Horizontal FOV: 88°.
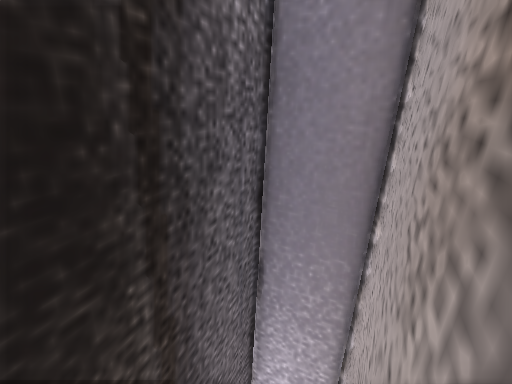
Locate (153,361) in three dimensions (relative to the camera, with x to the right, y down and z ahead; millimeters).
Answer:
(-69, 114, 179)

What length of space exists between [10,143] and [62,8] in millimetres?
51

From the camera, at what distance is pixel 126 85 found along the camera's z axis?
0.12 m

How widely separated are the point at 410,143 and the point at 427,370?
127mm

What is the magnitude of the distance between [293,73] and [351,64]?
5.2 cm

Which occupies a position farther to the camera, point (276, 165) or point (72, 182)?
point (276, 165)

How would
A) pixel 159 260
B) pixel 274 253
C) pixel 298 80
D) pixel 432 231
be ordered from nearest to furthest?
pixel 432 231 → pixel 159 260 → pixel 298 80 → pixel 274 253

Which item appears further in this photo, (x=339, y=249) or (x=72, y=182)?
(x=339, y=249)

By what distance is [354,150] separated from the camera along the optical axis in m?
0.25

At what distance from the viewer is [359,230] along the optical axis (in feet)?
0.89

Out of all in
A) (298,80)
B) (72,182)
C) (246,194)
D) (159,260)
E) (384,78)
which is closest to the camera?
(72,182)

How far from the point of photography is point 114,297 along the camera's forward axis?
13.9 centimetres

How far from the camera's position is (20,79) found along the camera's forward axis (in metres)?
0.09

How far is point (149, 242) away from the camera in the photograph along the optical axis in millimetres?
155

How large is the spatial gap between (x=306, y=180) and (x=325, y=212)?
0.04 meters

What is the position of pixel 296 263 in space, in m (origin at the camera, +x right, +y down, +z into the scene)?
(0.048, 0.084, 0.313)

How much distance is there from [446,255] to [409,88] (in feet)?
0.64

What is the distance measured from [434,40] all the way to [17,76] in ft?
0.61

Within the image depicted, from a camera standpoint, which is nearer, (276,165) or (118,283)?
(118,283)

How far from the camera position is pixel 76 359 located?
12.4 cm

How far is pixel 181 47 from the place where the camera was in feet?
0.50

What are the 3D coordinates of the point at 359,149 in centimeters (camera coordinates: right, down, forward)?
(9.7, -4.0, 24.9)

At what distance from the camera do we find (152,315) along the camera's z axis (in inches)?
6.69
